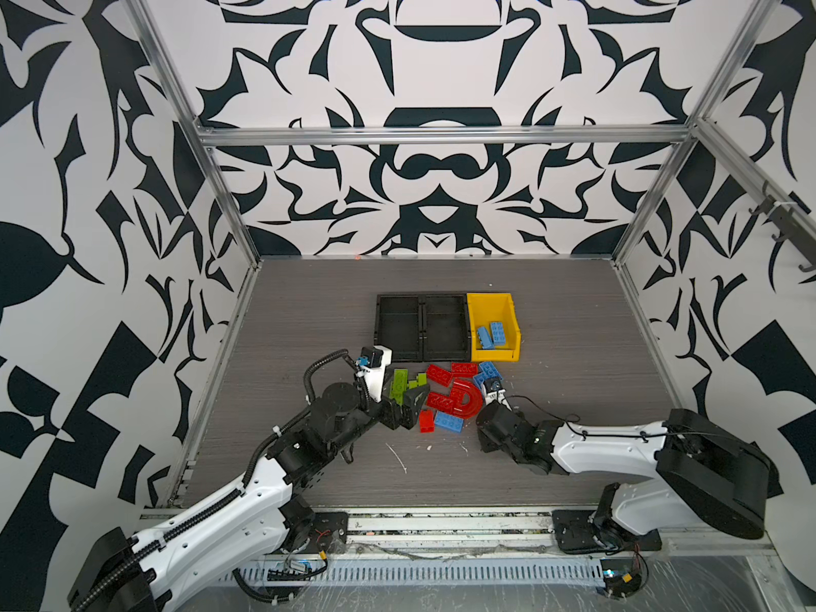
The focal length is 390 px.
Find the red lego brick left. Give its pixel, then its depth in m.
(435, 373), 0.957 m
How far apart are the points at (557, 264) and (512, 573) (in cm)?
88.7
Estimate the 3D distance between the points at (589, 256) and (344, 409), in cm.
103.0
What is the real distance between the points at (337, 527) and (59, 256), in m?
0.667
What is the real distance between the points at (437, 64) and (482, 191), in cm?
36.3
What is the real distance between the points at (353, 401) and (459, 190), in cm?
72.9
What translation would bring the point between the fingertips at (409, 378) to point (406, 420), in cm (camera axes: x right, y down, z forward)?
-0.4, 5.7, -8.4
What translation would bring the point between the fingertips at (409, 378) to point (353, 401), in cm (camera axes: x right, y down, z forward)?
-7.9, -0.2, -18.2
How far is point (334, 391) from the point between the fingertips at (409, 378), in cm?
20.6
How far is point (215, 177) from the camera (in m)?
1.025
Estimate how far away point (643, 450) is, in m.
0.491
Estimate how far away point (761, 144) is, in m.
0.772
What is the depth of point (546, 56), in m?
0.838
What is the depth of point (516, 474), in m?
0.829
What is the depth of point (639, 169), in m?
1.050
